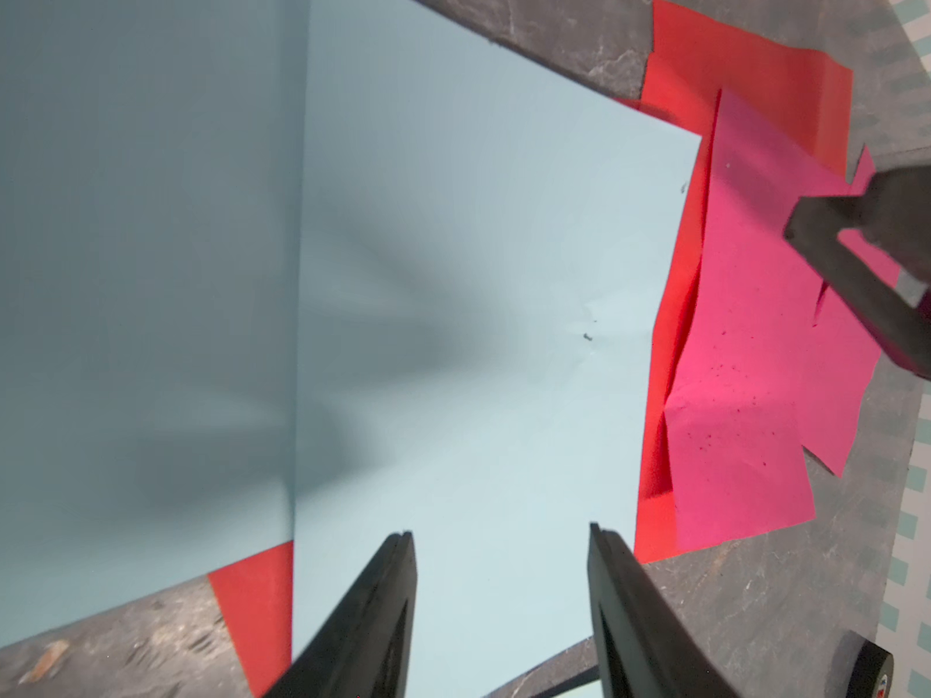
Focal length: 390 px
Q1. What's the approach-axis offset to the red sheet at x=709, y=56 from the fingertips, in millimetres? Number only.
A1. 151

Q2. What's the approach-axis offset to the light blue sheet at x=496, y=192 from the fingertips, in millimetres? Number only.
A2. 71

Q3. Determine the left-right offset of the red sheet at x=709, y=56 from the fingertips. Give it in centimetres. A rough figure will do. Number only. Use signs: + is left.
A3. -10

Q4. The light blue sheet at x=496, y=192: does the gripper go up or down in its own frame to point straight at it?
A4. up

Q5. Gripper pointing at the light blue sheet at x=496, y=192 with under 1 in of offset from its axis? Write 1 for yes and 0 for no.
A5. 0

